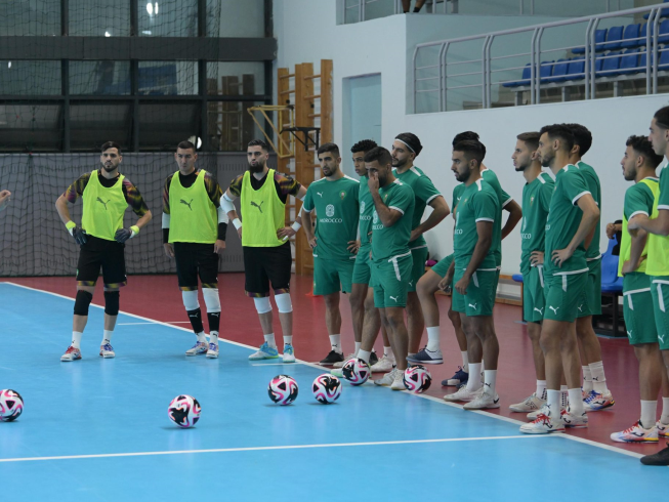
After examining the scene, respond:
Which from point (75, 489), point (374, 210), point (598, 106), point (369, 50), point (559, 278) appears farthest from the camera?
point (369, 50)

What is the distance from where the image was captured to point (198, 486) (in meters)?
5.29

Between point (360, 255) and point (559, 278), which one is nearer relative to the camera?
point (559, 278)

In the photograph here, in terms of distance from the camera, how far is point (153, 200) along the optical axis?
822 inches

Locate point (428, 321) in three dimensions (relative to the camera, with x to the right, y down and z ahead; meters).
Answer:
(0.77, 0.58, 8.41)

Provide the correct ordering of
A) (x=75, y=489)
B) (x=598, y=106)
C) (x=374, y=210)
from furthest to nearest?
(x=598, y=106), (x=374, y=210), (x=75, y=489)

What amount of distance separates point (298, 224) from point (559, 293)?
408 centimetres

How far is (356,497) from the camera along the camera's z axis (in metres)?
5.13

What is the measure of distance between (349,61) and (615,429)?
40.4 feet

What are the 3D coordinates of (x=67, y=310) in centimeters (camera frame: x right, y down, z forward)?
(-364, 82, 1377)

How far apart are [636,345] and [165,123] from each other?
16018 mm

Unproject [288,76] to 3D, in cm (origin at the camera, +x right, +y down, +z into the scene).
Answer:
(-91, -346, 2018)

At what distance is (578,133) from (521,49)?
10.6m

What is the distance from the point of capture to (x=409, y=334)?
346 inches

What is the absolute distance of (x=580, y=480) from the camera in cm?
548

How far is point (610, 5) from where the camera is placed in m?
17.9

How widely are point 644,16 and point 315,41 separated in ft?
19.7

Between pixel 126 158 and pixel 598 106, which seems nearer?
pixel 598 106

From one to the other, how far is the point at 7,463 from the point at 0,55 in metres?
15.5

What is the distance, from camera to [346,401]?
768 centimetres

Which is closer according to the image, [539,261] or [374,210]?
[539,261]

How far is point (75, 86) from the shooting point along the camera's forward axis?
20480 mm

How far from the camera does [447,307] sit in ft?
47.1
